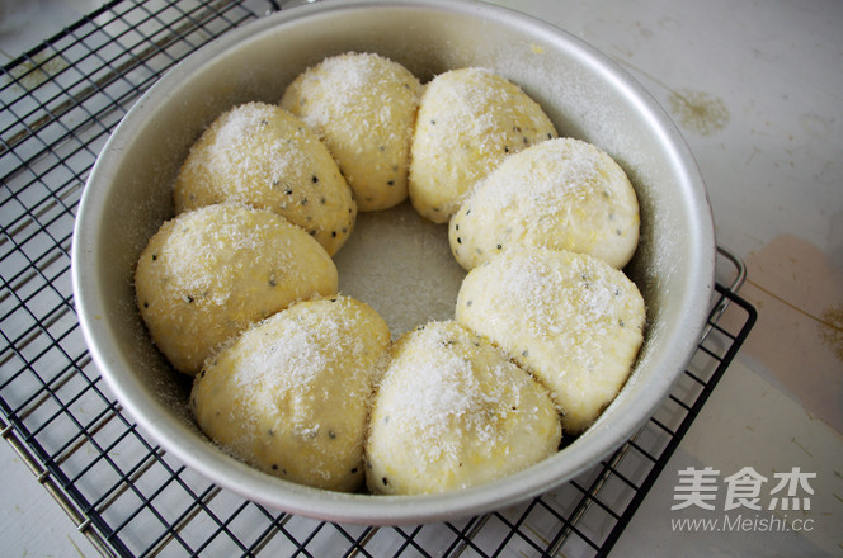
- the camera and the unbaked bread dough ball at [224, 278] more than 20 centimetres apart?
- yes
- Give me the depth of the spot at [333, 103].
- ~34 centimetres
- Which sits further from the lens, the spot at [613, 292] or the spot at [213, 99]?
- the spot at [213, 99]
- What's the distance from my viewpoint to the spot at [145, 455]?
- ~31 centimetres
